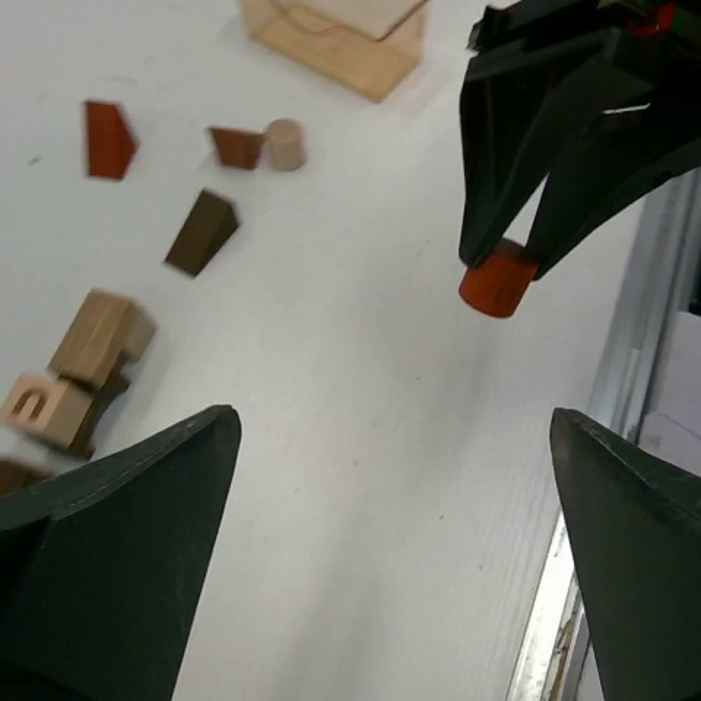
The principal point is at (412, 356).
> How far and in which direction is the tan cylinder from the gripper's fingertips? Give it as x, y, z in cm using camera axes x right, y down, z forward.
-9.6, -19.3, 30.6
